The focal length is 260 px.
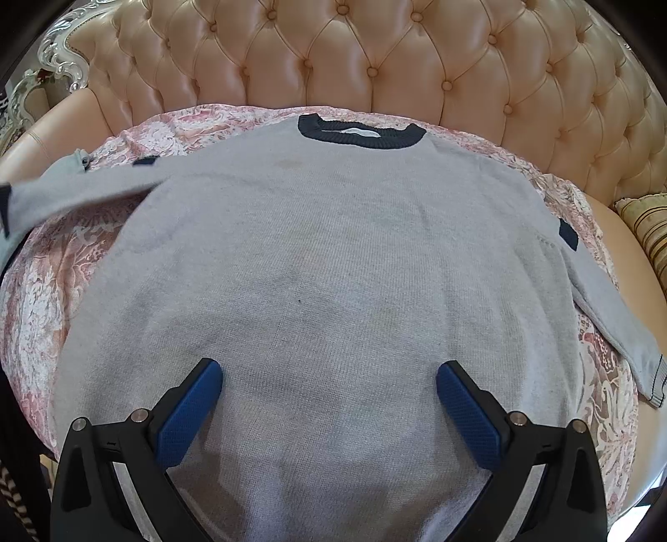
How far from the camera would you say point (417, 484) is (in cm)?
7.5

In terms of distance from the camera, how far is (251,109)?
394 millimetres

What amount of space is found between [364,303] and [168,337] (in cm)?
9.7

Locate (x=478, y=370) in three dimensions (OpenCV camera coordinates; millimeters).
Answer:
(70, 40, 102)

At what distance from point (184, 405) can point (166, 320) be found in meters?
0.06

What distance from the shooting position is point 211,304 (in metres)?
0.12

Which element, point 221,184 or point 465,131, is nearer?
point 221,184

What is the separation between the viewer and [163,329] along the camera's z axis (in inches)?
4.18

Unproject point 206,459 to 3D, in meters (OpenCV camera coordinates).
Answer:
(-0.051, 0.071, 0.078)

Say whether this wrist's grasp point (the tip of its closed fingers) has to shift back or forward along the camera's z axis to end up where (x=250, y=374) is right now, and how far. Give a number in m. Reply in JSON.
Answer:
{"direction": "back", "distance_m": 0.030}

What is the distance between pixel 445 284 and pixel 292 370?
0.290ft

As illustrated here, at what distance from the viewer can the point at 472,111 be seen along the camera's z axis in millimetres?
349

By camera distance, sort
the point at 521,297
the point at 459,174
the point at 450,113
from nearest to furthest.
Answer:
the point at 521,297, the point at 459,174, the point at 450,113

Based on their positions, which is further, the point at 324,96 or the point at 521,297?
the point at 324,96

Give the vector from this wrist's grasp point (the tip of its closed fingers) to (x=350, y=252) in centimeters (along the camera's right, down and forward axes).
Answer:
(1.0, -5.4, 0.8)

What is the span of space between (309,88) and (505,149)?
0.41 metres

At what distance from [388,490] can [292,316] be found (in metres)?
0.09

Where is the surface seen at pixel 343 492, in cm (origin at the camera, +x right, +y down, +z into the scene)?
(0.5, 7.9, 7.5)

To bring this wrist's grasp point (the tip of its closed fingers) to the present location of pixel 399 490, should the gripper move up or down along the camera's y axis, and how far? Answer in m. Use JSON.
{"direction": "down", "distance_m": 0.044}

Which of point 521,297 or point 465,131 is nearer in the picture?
point 521,297

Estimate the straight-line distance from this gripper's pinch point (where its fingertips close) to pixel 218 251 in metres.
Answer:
0.09

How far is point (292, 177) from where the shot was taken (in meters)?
0.18

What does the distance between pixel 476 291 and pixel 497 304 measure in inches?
0.61

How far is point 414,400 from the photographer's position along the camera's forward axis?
0.315 ft

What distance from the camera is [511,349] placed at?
10.6 centimetres

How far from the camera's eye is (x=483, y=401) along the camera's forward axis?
0.233ft

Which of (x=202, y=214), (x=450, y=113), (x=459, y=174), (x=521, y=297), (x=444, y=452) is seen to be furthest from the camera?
(x=450, y=113)
